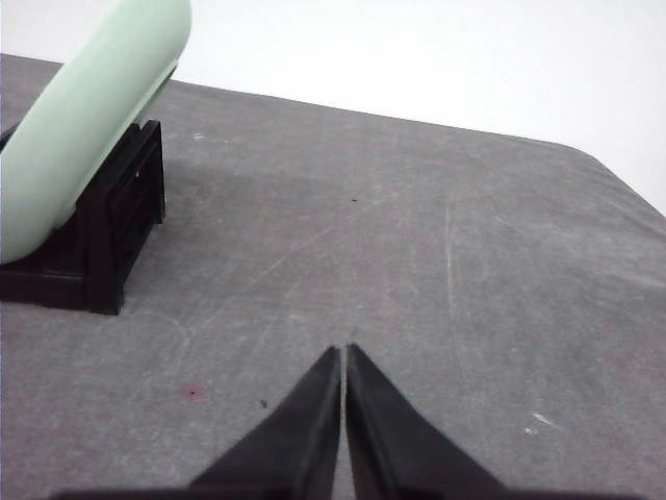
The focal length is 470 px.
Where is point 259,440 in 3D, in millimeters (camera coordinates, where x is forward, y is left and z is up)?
(78, 14, -32)

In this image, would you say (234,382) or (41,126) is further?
(234,382)

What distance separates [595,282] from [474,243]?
106 mm

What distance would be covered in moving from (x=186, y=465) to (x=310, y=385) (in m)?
0.147

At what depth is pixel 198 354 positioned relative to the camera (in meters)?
0.266

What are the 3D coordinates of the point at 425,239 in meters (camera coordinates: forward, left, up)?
(0.417, -0.074, 0.009)

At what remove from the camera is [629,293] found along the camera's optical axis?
399 millimetres

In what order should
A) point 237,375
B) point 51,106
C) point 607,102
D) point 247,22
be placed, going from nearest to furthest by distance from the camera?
point 51,106
point 237,375
point 247,22
point 607,102

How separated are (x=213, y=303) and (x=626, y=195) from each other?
54.2cm

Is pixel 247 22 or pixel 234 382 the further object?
pixel 247 22

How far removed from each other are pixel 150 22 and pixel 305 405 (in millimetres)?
195

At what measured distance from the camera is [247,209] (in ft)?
1.333

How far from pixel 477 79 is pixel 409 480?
26.83 inches

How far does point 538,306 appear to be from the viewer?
0.360 meters

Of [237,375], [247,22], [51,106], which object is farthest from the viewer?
[247,22]

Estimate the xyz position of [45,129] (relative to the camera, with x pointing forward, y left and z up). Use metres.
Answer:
(0.190, 0.119, 0.048)

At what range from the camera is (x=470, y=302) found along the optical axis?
1.148 feet

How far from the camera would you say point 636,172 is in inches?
28.82

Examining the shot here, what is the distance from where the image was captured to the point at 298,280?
0.337 meters

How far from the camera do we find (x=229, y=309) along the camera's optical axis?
30.0cm

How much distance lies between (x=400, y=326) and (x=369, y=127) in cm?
40.1

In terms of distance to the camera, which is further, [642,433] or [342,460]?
[642,433]

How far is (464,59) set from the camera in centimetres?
65.3
